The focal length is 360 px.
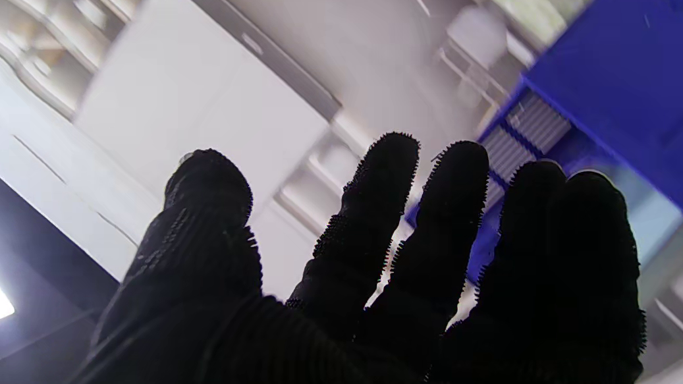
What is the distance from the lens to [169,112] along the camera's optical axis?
80.7 cm

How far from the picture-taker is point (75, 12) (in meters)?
0.782

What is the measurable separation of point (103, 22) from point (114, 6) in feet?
0.142

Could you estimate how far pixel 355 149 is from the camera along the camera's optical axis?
76.9 cm

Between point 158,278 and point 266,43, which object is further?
point 266,43

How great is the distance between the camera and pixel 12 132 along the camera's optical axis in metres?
0.876

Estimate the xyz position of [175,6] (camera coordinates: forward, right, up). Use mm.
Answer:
(752, -335, 375)

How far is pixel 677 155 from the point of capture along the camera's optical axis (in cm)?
19.2

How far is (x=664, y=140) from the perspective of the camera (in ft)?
0.634

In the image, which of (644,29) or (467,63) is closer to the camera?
(644,29)

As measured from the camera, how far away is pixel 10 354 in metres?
1.713

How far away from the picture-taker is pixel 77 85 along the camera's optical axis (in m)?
0.821

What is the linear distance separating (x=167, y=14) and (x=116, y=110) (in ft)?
0.787

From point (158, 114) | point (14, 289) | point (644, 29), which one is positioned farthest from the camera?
point (14, 289)

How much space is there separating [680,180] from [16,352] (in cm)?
239.6

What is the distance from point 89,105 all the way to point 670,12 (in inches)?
38.62

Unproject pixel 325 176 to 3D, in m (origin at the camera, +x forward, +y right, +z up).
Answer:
(0.797, -0.034, 0.034)

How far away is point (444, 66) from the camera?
2.288 feet

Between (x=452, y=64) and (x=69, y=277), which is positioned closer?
(x=452, y=64)

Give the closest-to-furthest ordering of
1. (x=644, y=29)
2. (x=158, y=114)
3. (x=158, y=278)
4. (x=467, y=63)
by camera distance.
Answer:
(x=158, y=278), (x=644, y=29), (x=467, y=63), (x=158, y=114)

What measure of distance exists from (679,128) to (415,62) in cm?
56.1

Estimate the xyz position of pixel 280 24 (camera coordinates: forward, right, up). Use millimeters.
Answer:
(736, -122, 337)

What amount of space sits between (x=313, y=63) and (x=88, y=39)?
0.484m
